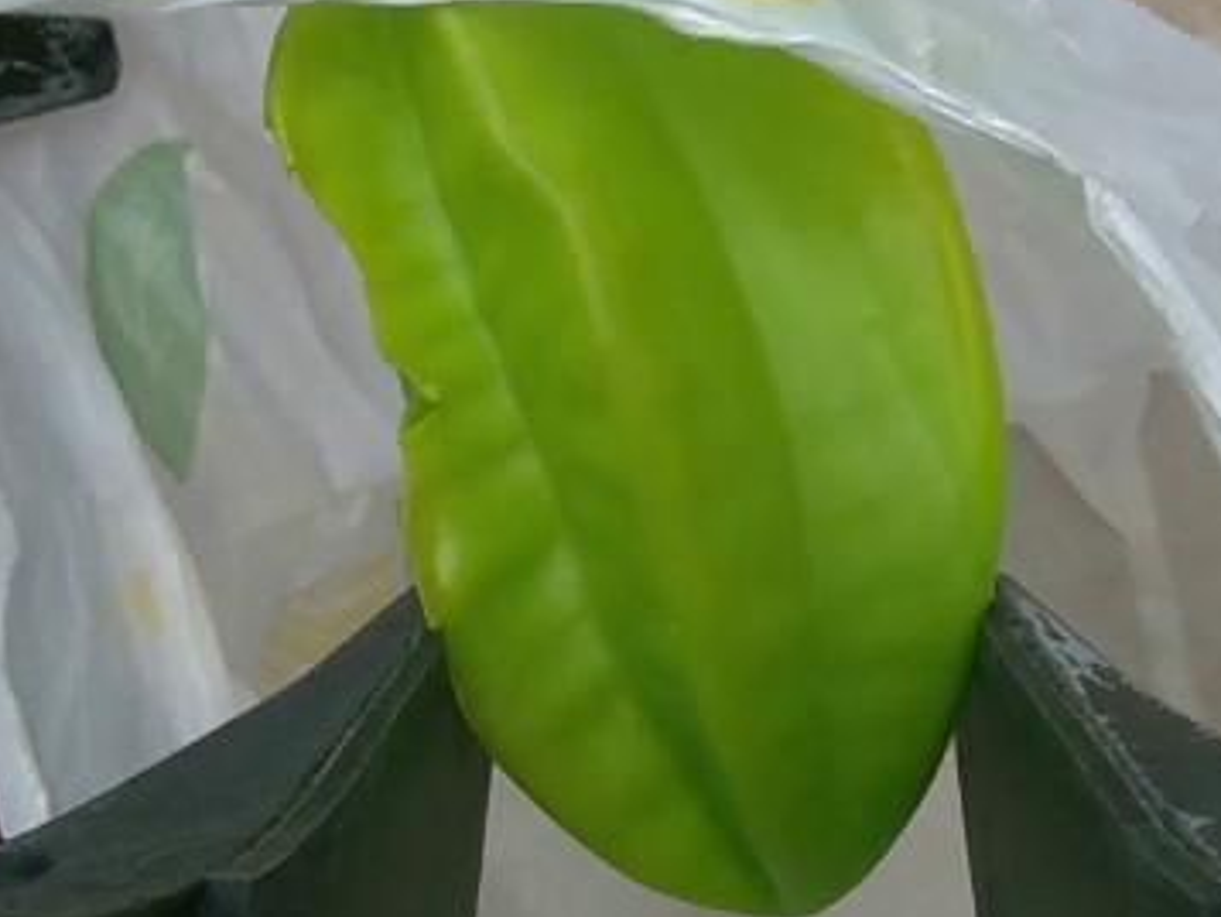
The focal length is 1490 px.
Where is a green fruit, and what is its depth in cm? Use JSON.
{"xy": [696, 422], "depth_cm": 11.3}
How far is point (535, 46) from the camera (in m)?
0.115
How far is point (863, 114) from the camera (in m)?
0.122
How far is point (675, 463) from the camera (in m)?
0.113
